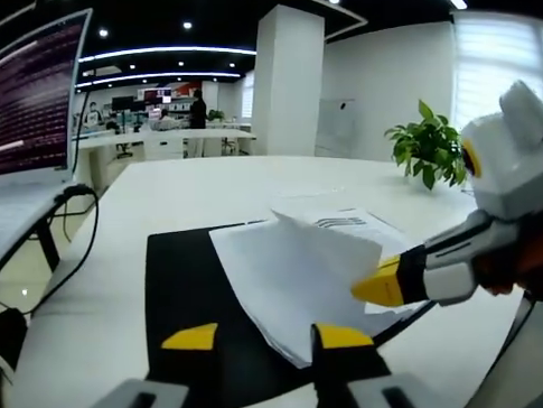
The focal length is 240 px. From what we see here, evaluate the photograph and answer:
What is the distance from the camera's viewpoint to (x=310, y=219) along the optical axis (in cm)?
45.4

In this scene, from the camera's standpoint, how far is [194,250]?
1.136 ft

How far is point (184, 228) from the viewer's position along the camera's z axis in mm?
412

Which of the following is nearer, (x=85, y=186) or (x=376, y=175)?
(x=85, y=186)

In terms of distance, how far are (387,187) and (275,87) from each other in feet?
7.640

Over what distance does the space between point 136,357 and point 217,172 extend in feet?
2.319

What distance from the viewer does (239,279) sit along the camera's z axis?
0.289m

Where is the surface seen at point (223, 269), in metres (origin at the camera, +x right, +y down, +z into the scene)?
(-0.066, 0.089, 0.308)

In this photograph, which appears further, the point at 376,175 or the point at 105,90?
the point at 105,90

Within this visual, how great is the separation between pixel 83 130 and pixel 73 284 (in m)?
5.903

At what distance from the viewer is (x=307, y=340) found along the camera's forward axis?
20.3cm

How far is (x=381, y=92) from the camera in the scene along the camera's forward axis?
107.86 inches

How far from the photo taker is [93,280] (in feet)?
0.799

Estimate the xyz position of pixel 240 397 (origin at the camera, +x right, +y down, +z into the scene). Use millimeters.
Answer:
(-25, 157, 143)

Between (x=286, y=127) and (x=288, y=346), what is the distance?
9.682 feet

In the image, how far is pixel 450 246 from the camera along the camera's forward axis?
4.93 inches

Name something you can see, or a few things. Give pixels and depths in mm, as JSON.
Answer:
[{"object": "curled page", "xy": [292, 275], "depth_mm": 301}]

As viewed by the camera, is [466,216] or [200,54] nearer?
[466,216]
